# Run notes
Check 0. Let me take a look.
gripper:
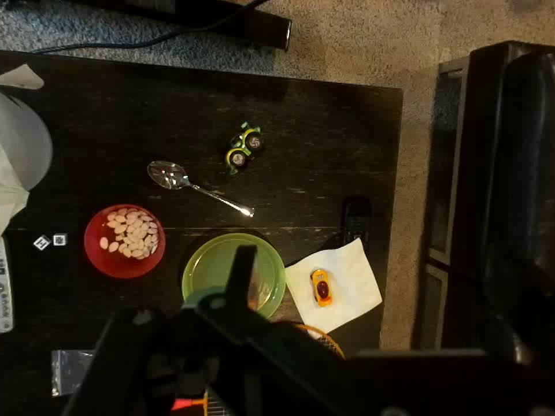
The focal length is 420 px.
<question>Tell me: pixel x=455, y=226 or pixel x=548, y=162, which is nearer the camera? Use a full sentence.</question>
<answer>The nearer to the camera, of pixel x=455, y=226 and pixel x=548, y=162, is pixel x=548, y=162.</answer>
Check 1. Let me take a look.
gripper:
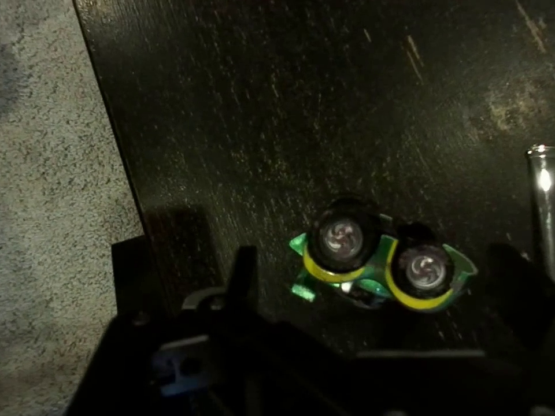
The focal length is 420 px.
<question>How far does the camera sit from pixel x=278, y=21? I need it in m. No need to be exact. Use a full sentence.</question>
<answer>Pixel x=278, y=21 is at a depth of 0.28 m.</answer>
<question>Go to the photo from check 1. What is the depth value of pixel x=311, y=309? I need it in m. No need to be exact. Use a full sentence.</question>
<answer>The scene depth at pixel x=311, y=309 is 0.24 m.</answer>
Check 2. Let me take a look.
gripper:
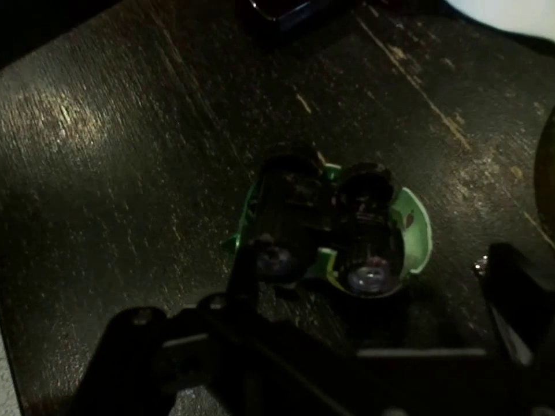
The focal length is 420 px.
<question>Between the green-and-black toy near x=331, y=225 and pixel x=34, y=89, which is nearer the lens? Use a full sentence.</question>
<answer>Between the green-and-black toy near x=331, y=225 and pixel x=34, y=89, the nearer to the camera turns out to be the green-and-black toy near x=331, y=225.</answer>
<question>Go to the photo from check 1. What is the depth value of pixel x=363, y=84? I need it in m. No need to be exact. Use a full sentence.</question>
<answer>From where the picture was taken, pixel x=363, y=84 is about 0.26 m away.</answer>
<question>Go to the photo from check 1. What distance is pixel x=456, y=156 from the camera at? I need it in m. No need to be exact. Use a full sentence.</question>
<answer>In camera coordinates, pixel x=456, y=156 has a depth of 0.24 m.</answer>
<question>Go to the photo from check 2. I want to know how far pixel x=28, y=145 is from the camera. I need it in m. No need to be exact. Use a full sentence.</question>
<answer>Seen from the camera, pixel x=28, y=145 lies at a depth of 0.27 m.</answer>
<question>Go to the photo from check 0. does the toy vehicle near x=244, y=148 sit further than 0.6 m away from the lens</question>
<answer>yep</answer>
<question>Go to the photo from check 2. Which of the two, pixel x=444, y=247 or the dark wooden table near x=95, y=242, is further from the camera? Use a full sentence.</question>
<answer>Given pixel x=444, y=247 and the dark wooden table near x=95, y=242, the farther one from the lens is the dark wooden table near x=95, y=242.</answer>
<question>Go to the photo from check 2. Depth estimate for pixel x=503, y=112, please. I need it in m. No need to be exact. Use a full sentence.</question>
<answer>The distance between the lens and pixel x=503, y=112 is 0.22 m.</answer>
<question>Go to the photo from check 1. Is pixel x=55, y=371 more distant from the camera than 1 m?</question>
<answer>nope</answer>
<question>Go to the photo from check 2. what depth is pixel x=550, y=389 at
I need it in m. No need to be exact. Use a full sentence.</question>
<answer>From where the picture was taken, pixel x=550, y=389 is about 0.07 m away.</answer>
